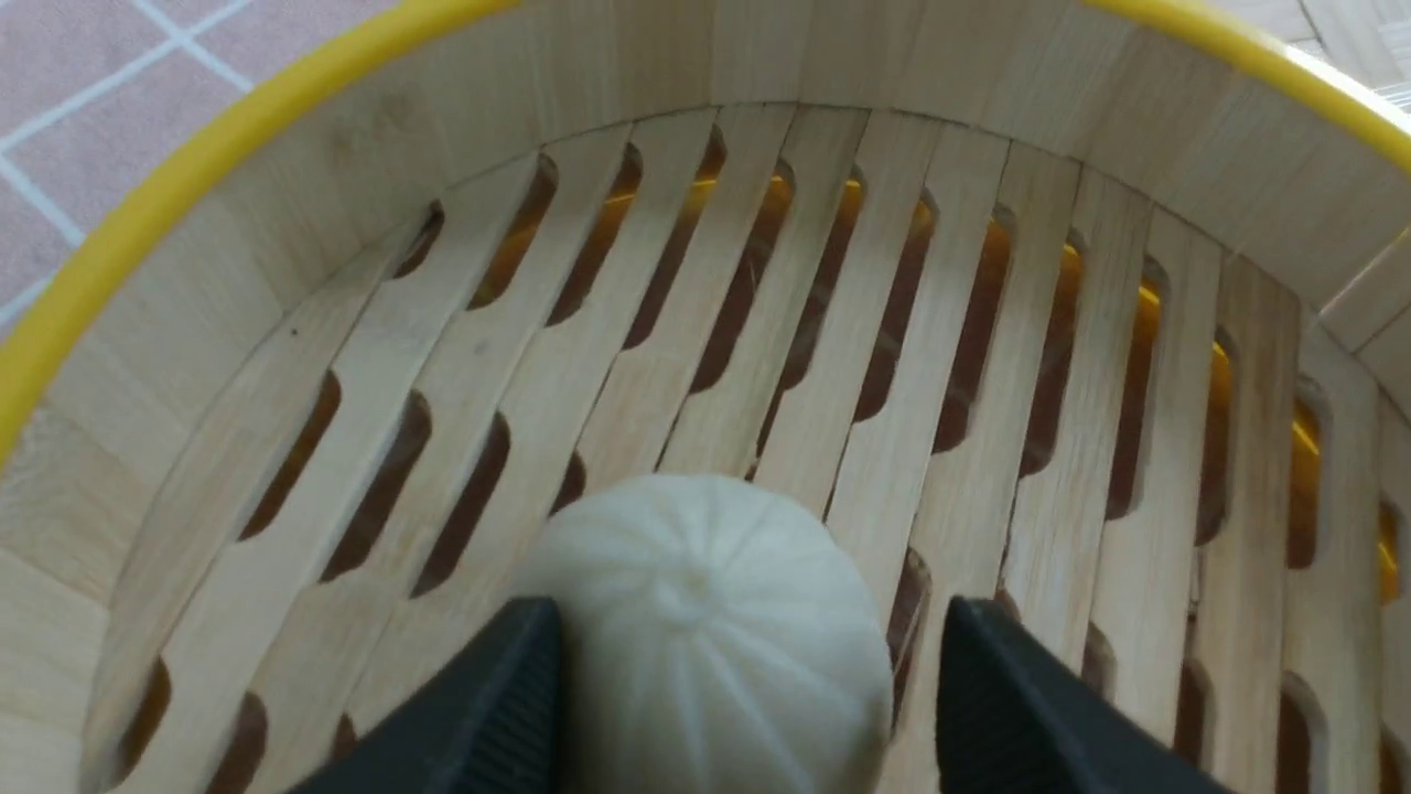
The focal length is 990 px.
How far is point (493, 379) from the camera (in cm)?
15.9
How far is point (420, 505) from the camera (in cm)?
14.9
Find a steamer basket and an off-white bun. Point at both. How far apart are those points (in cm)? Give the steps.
Steamer basket: pixel (133, 254), depth ≈ 12.8 cm
Off-white bun: pixel (707, 596), depth ≈ 11.1 cm
Gap across the image ≈ 8.4 cm
Depth gap = 12.8 - 11.1 = 1.7 cm
Straight-line distance = √(gap across the image² + depth gap²) = √(8.4² + 1.7²) = 8.6 cm
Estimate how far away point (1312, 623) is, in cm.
14.6
